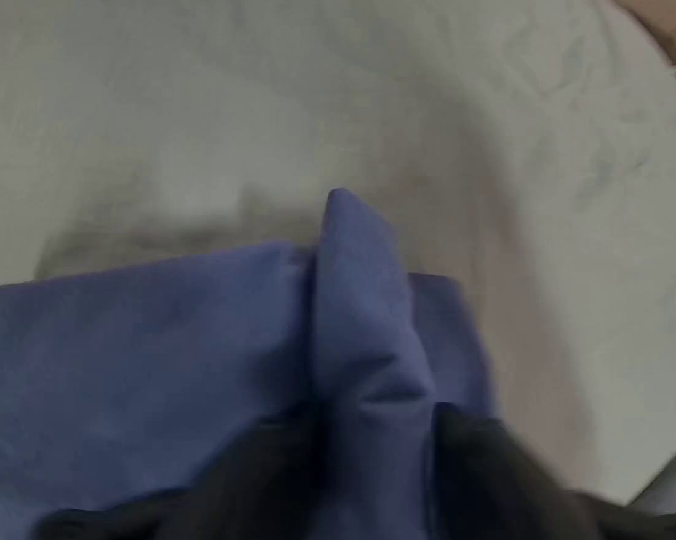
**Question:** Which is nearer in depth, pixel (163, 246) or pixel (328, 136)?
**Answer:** Pixel (163, 246), I think.

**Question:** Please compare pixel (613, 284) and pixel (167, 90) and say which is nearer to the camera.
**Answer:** Pixel (167, 90), it seems.

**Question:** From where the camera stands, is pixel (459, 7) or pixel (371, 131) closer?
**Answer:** It looks like pixel (371, 131) is nearer.

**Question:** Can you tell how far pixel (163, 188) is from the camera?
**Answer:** I'd say 15.1 centimeters.

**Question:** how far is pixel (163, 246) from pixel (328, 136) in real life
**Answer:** I'd say 9.7 centimeters.

